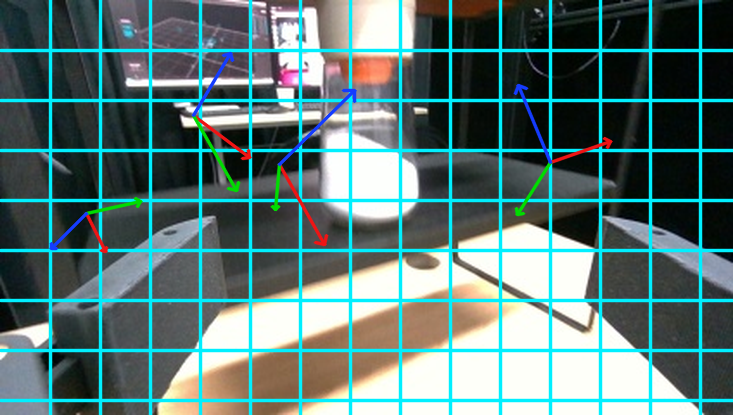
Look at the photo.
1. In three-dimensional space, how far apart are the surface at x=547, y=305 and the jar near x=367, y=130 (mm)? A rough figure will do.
The distance of the surface at x=547, y=305 from the jar near x=367, y=130 is about 354 mm.
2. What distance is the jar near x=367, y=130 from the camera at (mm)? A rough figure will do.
In camera coordinates, the jar near x=367, y=130 has a depth of 216 mm.
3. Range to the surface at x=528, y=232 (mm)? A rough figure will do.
The photo places the surface at x=528, y=232 at a depth of 678 mm.
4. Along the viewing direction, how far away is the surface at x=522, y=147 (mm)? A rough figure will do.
The distance between the lens and the surface at x=522, y=147 is 1355 mm.
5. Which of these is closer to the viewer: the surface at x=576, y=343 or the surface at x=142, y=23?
In the depth comparison of the surface at x=576, y=343 and the surface at x=142, y=23, the closer one is the surface at x=576, y=343.
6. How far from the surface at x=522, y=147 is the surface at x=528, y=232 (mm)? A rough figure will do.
The distance of the surface at x=528, y=232 from the surface at x=522, y=147 is about 775 mm.
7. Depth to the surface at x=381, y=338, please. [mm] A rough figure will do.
The depth at the surface at x=381, y=338 is 405 mm.
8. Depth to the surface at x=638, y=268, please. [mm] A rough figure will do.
Measured from the camera, the surface at x=638, y=268 is 79 mm away.
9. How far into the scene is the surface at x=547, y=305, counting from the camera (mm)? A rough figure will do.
From the lens, the surface at x=547, y=305 is about 446 mm away.
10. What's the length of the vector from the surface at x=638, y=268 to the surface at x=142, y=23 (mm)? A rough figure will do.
Measured point to point, the surface at x=638, y=268 and the surface at x=142, y=23 are 1806 mm apart.
